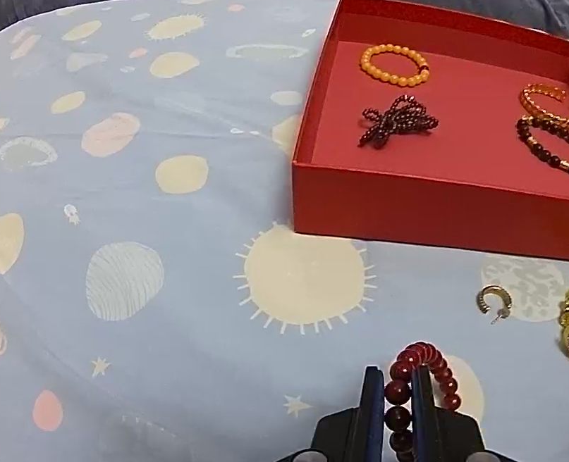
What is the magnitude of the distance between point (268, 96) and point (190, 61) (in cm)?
10.1

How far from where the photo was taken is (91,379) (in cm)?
18.2

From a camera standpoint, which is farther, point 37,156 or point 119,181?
point 37,156

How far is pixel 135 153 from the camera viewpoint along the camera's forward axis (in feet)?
0.93

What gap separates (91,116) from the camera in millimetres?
318

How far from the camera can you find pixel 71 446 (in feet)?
0.53

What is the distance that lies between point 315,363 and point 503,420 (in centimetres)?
8.8

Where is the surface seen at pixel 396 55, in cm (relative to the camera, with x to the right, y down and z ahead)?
(9.3, -16.0, 36.1)

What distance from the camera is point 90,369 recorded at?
185 mm

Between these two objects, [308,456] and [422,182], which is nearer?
[308,456]

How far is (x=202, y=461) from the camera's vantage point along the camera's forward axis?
158 millimetres

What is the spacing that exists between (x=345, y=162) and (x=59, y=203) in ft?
0.61

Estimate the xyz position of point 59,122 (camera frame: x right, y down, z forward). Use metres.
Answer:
(-0.190, -0.090, 0.317)

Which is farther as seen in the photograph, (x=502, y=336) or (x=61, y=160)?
(x=61, y=160)

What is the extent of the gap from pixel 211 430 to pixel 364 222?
12.4cm

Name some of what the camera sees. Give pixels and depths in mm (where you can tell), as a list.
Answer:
- red box [486, 221]: 200 mm
- dark red bead bracelet [398, 392]

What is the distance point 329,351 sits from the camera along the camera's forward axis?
0.617 ft

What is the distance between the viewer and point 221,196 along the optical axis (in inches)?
9.96
